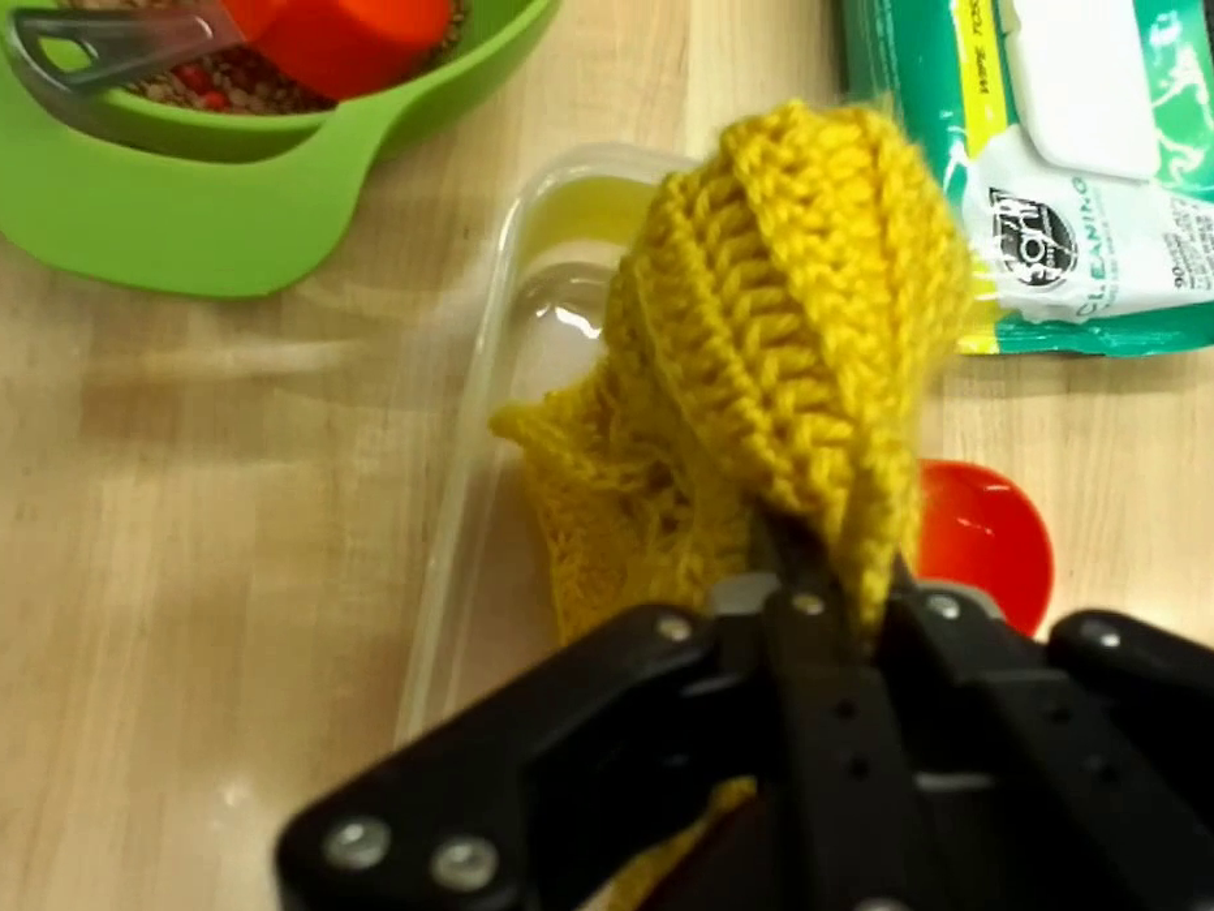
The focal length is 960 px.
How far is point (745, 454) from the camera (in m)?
0.148
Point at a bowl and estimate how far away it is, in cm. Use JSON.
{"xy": [242, 180], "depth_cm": 22.2}
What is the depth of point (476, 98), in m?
0.266
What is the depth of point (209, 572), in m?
0.289
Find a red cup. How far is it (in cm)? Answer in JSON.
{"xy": [984, 538], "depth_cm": 31.7}
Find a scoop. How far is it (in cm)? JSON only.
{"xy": [347, 47], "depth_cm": 26.4}
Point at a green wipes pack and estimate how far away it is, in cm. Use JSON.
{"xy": [1053, 93], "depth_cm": 32.9}
